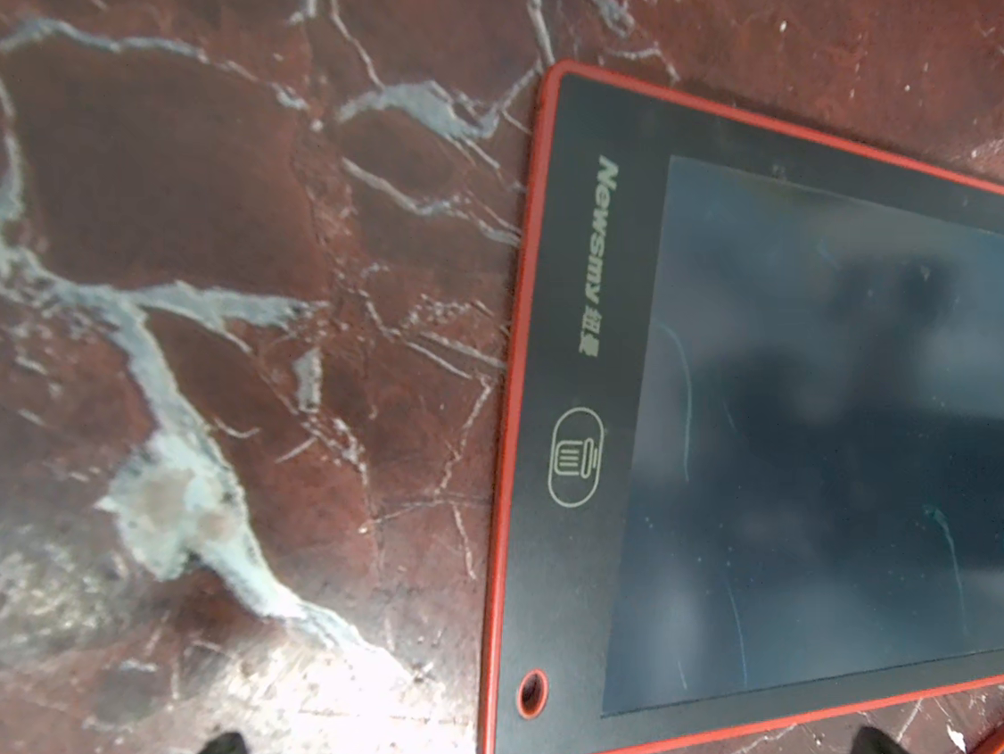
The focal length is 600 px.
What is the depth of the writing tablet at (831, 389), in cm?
14.8
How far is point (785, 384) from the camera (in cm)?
14.7
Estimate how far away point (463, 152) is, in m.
0.113
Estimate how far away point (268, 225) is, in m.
0.103
